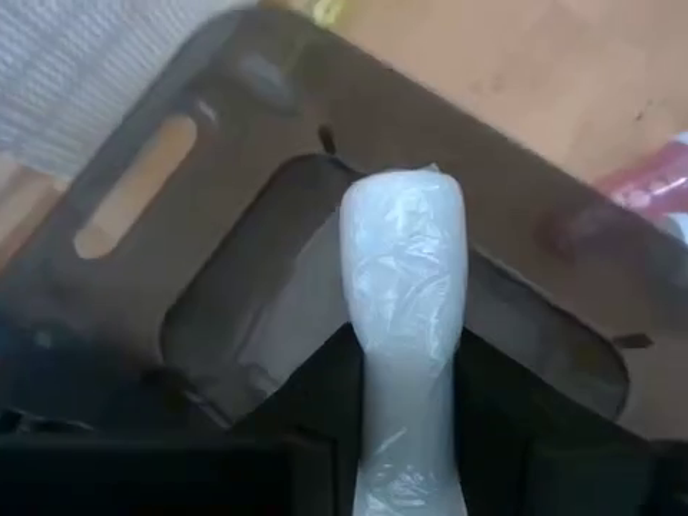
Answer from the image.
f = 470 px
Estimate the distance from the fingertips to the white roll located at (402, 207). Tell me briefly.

The white roll located at (402, 207) is 3.5 cm away.

